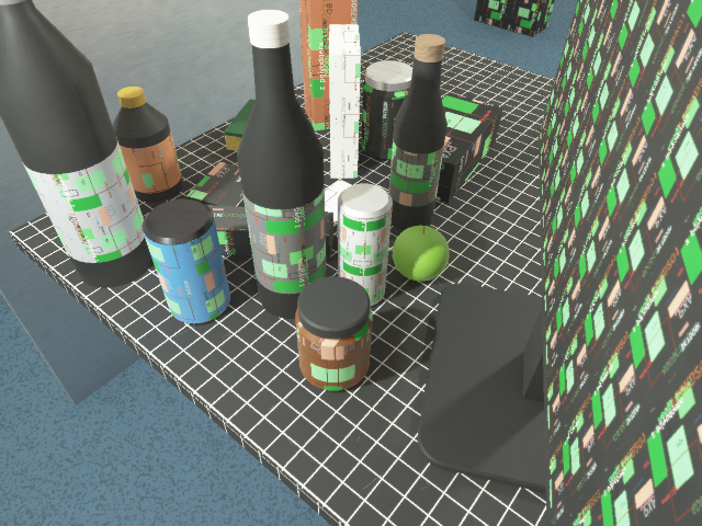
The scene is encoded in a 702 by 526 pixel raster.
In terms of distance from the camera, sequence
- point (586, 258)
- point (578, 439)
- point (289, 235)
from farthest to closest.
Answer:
point (289, 235) → point (586, 258) → point (578, 439)

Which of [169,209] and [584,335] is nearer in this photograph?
[584,335]

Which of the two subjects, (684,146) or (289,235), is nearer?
(684,146)

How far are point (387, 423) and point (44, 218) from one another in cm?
51.5

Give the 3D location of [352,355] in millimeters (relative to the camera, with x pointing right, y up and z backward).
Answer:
(1, -82, -479)

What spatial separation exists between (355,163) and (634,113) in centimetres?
48.5

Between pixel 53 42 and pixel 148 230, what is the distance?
0.569 feet

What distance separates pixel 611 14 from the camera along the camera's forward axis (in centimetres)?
38.1

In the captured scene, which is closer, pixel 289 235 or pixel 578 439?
pixel 578 439

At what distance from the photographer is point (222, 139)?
83.5cm

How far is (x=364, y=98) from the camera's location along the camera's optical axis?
0.75 metres

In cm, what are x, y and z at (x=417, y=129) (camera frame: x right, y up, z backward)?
(7.2, 14.5, -58.7)

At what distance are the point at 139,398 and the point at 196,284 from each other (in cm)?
86.8

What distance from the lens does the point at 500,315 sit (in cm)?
57.5

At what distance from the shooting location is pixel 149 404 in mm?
1256

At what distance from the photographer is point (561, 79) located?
0.54 meters

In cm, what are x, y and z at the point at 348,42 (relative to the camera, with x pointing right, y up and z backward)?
(-0.3, 27.3, -66.4)

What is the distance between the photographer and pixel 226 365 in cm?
53.6

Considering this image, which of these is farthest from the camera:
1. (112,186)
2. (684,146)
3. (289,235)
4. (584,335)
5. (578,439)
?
(112,186)

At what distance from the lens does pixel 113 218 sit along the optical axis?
1.824ft

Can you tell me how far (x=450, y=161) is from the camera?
0.69m

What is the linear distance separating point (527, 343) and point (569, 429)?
0.754 ft

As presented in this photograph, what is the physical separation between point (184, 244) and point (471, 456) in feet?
1.03
